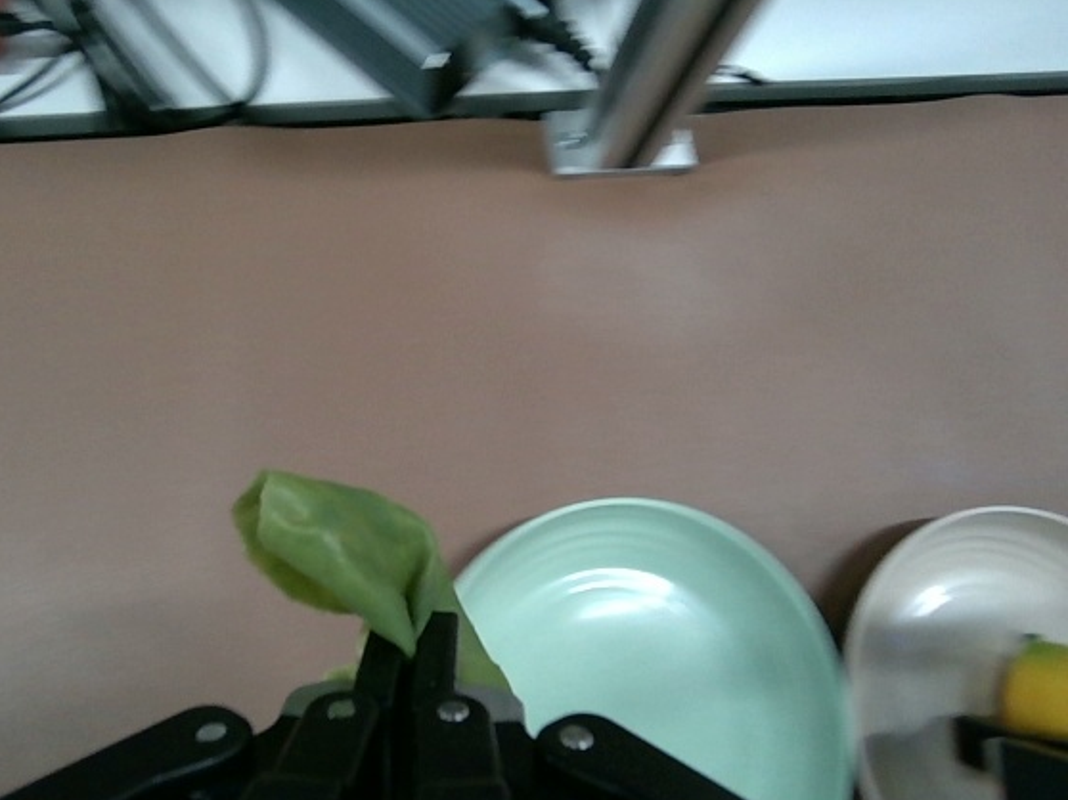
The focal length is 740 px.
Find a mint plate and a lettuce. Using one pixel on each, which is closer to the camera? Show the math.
Mint plate: at (665, 666), depth ~ 34.5 cm
Lettuce: at (347, 552), depth ~ 15.2 cm
Compare the depths: 15.2 < 34.5
Closer to the camera: lettuce
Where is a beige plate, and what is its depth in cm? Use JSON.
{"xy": [963, 628], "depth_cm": 37.4}
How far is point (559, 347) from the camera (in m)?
0.390
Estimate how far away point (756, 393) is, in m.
0.397
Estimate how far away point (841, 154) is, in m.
0.445
